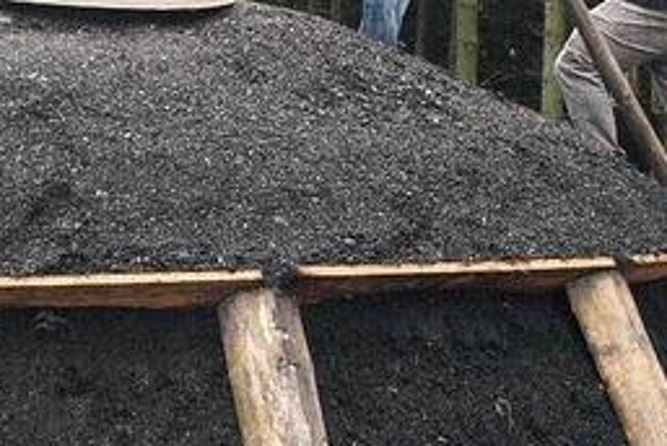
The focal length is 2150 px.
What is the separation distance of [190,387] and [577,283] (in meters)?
1.44

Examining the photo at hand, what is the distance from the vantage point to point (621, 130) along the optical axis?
30.8 feet

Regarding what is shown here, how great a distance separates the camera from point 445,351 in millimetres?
6738

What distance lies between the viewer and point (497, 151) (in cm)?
757

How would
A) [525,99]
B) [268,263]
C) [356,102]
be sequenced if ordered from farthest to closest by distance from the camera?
[525,99]
[356,102]
[268,263]

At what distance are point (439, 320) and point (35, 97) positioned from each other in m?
1.51

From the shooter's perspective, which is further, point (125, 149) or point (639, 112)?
point (639, 112)

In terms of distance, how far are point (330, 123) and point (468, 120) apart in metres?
0.68

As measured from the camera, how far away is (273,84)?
7.59 m

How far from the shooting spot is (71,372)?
20.3ft

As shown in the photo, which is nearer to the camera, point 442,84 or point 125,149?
point 125,149

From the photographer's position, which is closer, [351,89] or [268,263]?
[268,263]

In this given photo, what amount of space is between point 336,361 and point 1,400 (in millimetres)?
1047

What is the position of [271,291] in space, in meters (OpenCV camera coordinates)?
(-0.18, 0.20, 6.34)

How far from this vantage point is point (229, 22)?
8.19 metres

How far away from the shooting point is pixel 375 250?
6618mm

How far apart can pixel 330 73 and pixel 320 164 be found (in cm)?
93

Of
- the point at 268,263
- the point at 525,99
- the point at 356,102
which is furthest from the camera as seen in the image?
the point at 525,99

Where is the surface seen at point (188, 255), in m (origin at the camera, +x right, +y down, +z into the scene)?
(-0.43, 0.10, 6.36)

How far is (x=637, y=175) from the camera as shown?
8.15 m

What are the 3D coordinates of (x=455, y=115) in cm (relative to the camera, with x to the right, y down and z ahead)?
(44, -39, 784)

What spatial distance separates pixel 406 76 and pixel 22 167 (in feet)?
6.45

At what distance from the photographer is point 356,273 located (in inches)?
252
